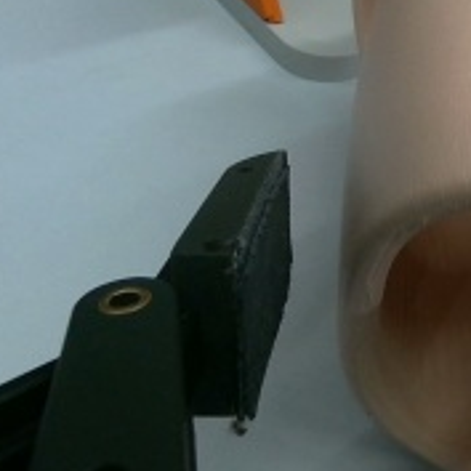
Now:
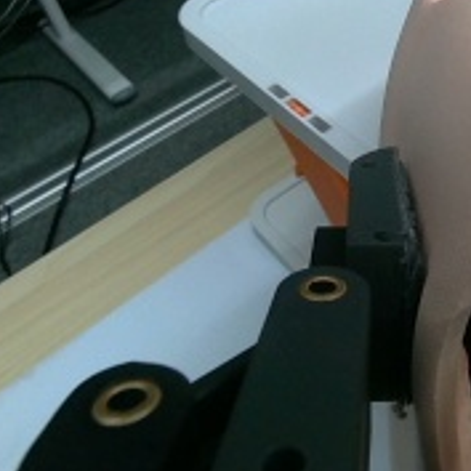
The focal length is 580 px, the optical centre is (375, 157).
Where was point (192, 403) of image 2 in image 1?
on the gripper
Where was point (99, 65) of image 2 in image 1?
out of view
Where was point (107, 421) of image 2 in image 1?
on the gripper
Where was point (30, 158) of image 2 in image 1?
out of view
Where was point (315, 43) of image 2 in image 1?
out of view
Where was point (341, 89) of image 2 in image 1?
out of view
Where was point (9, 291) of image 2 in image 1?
out of view
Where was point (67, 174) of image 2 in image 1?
out of view
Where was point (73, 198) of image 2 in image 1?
out of view
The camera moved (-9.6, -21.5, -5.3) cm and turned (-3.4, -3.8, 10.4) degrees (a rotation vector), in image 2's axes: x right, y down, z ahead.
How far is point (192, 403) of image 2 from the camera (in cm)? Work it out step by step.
Match in image 1: it moves with the camera, so can't triangulate
Depth ≈ 6.0 cm
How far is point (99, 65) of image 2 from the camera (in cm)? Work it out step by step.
Match in image 1: out of view, so can't triangulate
Depth ≈ 156.5 cm
